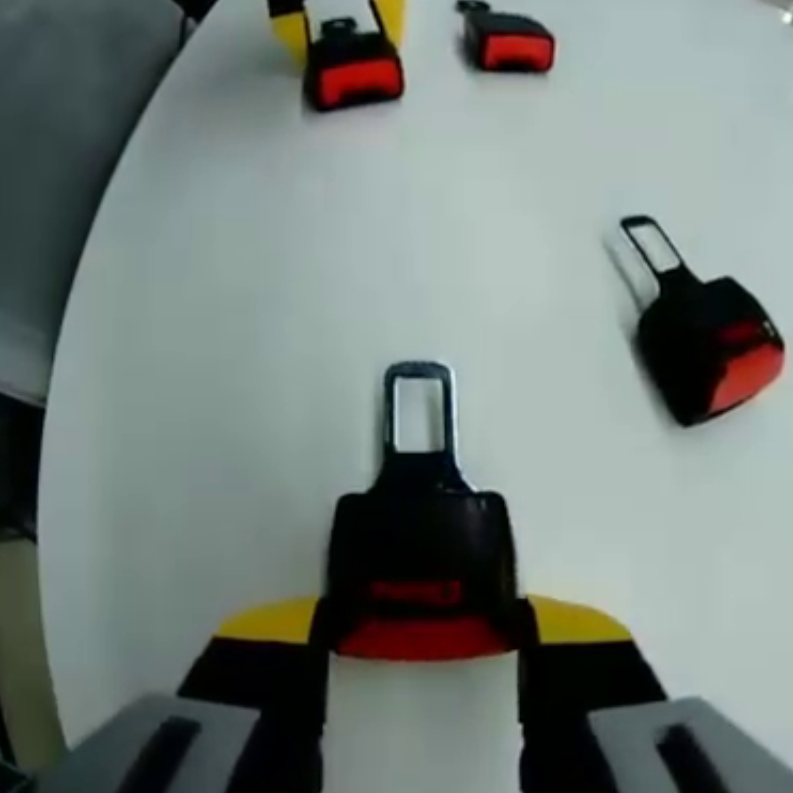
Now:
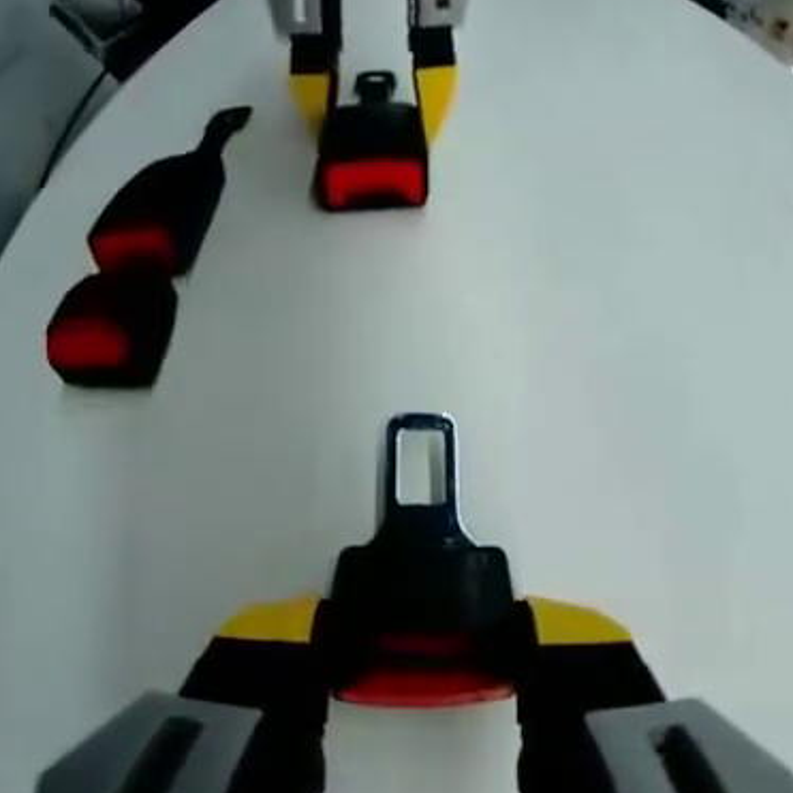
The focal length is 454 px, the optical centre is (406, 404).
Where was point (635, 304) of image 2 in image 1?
[697, 133]
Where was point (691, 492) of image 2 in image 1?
[769, 232]
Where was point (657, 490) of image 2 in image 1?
[749, 226]
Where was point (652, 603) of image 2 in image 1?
[774, 289]
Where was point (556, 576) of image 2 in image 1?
[715, 262]
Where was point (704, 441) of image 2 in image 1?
[765, 207]
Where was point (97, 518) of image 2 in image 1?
[357, 246]
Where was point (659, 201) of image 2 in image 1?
[690, 82]
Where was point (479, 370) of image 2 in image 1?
[624, 153]
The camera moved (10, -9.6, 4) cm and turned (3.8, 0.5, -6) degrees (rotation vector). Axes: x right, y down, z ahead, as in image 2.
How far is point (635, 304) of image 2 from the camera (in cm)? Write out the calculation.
In image 1: (697, 133)
Lens distortion: too large to triangulate
Depth ≈ 18.1 cm
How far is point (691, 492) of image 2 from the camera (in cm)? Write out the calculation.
In image 1: (769, 232)
Lens distortion: too large to triangulate
Depth ≈ 14.6 cm
